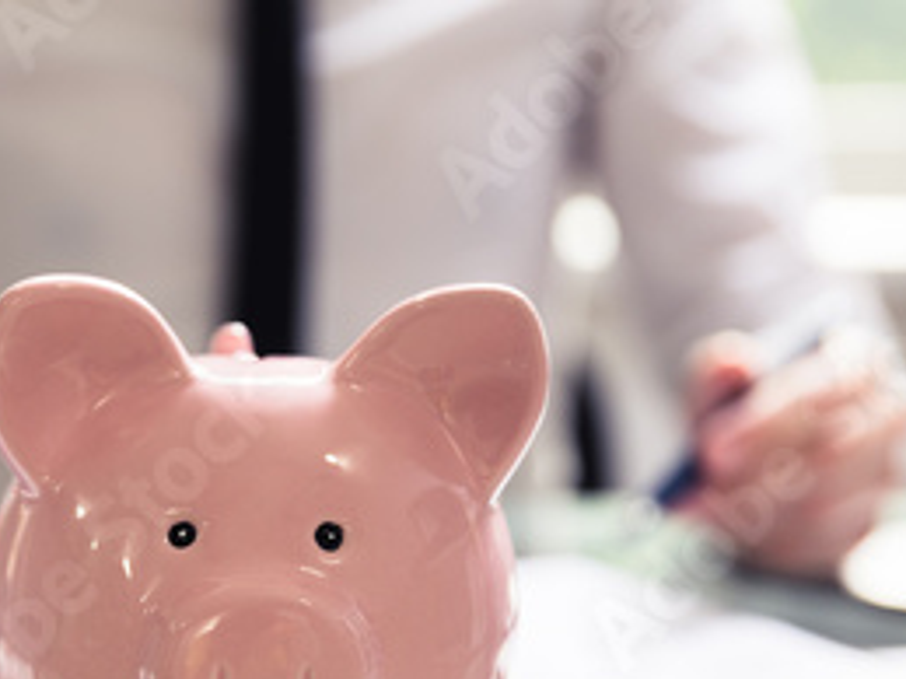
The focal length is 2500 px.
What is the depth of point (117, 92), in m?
1.166
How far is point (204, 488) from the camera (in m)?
0.511
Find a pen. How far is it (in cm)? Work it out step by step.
Location: (732, 397)
Endpoints: (659, 502), (816, 320)
Apparent size = sqrt((816 - 659)^2 + (502 - 320)^2) = 240 px
Physical size: about 8.9 cm
Distance from the camera = focal length * physical size / apparent size = 2500 * 8.9 / 240 = 92.7 cm
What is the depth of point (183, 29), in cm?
115.1
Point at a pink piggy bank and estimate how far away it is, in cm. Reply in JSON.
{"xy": [253, 593], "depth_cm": 50.1}
